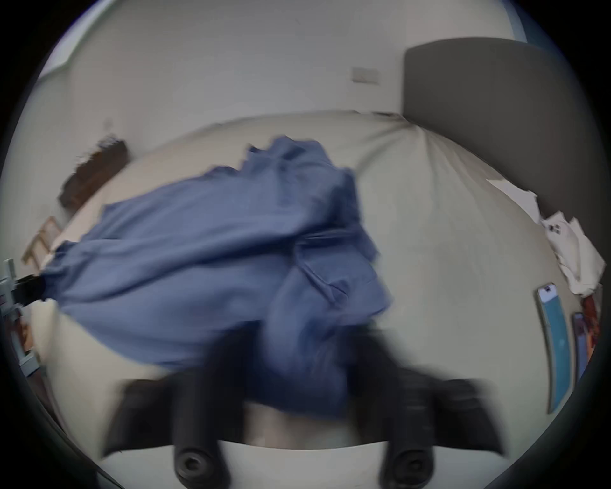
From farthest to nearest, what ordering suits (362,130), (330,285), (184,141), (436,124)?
1. (184,141)
2. (436,124)
3. (362,130)
4. (330,285)

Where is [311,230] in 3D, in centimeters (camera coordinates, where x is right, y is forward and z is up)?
(0.6, 20.3, 1.6)

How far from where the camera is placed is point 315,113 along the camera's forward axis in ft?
2.668

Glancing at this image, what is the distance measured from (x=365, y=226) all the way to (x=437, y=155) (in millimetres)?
369

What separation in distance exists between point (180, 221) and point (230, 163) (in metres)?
0.151

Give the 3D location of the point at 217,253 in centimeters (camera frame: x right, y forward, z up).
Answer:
(-10.5, 19.8, -1.0)

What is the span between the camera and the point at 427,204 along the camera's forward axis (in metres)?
0.192

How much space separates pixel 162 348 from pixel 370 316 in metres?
0.208

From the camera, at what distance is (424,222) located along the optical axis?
0.170 metres

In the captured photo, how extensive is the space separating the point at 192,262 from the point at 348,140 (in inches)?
15.85

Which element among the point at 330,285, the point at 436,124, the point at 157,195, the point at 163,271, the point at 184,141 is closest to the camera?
the point at 330,285

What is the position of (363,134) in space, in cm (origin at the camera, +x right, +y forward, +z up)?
(16.0, 42.1, 30.2)

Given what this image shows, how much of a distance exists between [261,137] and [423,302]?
535 mm

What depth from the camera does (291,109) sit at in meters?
0.932

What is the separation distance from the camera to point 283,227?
201 millimetres

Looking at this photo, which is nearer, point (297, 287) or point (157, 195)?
point (297, 287)

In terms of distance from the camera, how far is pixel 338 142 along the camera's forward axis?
14.25 inches

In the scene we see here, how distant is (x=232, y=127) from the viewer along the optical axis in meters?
0.691

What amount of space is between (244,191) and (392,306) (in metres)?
0.285

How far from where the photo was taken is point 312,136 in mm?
408

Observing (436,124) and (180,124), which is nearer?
(436,124)

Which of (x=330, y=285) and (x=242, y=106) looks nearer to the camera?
(x=330, y=285)

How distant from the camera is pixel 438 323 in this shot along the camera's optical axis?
0.099 m
